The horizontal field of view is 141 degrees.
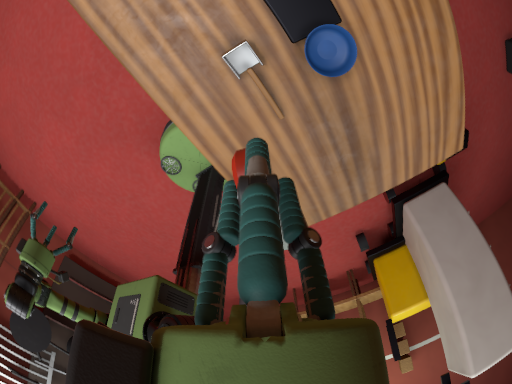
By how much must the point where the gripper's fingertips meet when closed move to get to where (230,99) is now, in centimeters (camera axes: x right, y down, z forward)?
(-5.7, -19.5, 28.5)

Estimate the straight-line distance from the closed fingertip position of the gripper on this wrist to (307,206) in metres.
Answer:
0.540

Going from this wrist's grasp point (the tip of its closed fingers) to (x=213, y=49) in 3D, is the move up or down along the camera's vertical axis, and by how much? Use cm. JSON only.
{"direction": "up", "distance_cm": 27.9}

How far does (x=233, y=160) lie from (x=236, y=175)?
0.037 feet

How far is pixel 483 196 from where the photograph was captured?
1813mm

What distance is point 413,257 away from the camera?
155.1 centimetres

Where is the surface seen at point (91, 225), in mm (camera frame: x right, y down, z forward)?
(-1999, 407, 1955)

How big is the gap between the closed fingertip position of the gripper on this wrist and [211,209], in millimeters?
835

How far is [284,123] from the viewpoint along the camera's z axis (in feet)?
1.506

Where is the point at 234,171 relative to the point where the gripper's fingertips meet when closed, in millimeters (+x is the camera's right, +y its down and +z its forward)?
(-15, -8, -5)

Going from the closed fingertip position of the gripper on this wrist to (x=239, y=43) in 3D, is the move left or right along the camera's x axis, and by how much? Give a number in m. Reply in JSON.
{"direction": "left", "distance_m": 0.032}

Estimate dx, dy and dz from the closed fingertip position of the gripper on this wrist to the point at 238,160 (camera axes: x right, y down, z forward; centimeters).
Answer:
(-1.3, -1.5, -0.5)

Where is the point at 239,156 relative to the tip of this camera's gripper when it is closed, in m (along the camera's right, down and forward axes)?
(-0.012, -0.018, -0.004)

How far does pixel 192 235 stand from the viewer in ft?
2.743

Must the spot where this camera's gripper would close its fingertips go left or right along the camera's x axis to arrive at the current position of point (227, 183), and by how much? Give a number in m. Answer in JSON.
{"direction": "left", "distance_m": 0.022}

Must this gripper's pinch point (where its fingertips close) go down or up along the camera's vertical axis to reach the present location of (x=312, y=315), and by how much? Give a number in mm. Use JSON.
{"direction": "down", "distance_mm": 61}

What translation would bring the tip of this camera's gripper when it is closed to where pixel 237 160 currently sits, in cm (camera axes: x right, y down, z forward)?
(-1.3, -1.5, -0.5)

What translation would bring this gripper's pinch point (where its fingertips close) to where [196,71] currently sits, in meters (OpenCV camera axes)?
(-0.126, -0.246, 0.238)

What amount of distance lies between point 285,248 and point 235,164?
106 mm
